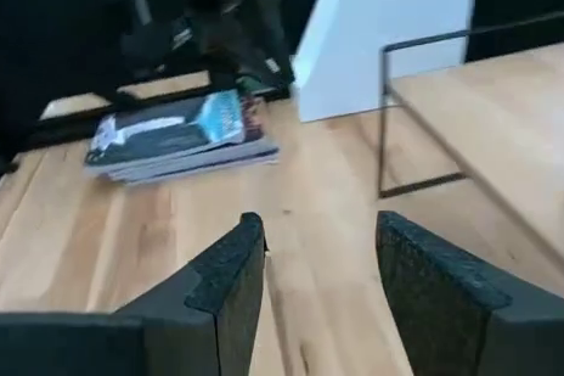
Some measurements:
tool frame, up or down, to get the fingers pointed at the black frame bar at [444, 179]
Down.
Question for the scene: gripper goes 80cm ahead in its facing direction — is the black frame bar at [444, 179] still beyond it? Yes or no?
No.
